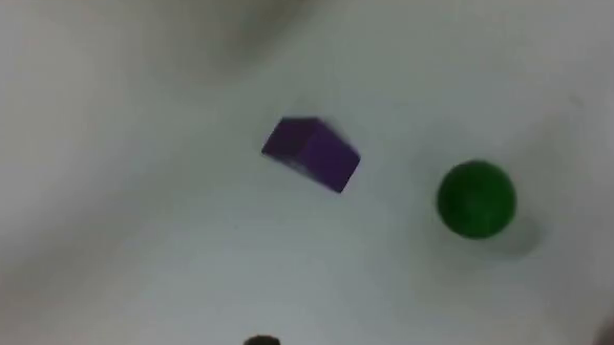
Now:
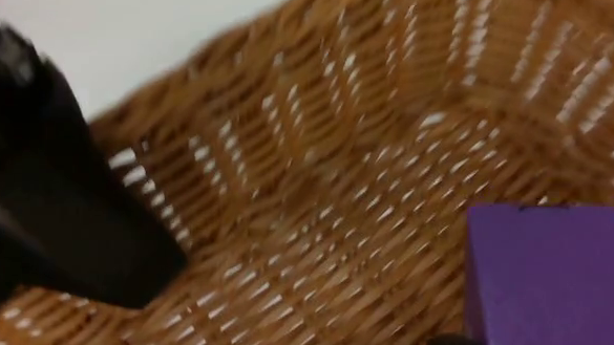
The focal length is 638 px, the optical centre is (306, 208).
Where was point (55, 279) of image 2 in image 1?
moved
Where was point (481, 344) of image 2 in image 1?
on the gripper
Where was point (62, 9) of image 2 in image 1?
out of view
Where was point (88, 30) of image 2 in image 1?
out of view
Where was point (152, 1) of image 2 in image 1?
out of view
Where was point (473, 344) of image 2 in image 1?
on the gripper
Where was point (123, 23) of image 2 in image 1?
out of view
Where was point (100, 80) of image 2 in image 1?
out of view
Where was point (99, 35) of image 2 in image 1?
out of view
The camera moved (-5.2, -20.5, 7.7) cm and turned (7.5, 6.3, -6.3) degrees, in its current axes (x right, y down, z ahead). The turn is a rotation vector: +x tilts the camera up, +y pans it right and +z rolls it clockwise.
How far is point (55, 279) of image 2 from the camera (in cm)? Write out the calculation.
Same point in image 1: it moved, so can't triangulate
Estimated depth ~ 16.5 cm
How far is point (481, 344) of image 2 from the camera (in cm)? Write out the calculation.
Same point in image 1: it moves with the camera, so can't triangulate
Estimated depth ~ 11.3 cm
